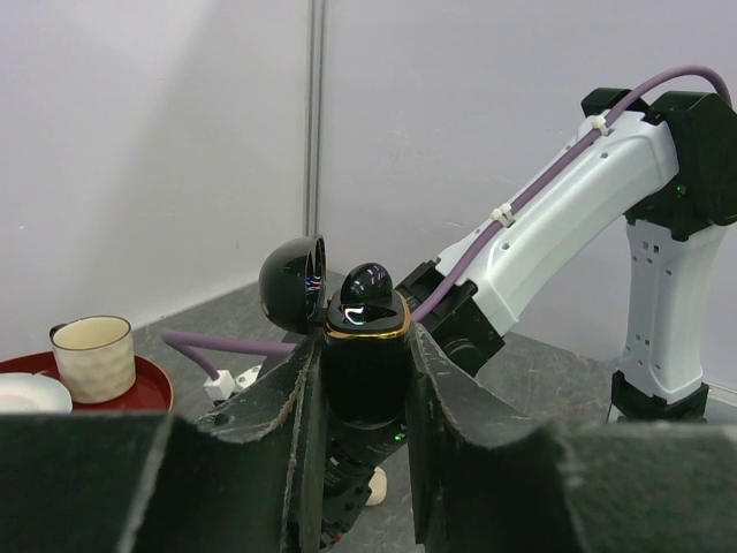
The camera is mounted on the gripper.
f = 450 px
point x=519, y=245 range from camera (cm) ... 31
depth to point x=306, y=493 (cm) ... 8
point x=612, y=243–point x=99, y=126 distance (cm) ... 83
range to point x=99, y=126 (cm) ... 66
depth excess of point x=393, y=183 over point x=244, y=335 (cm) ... 19
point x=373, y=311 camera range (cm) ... 13
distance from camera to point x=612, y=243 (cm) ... 76
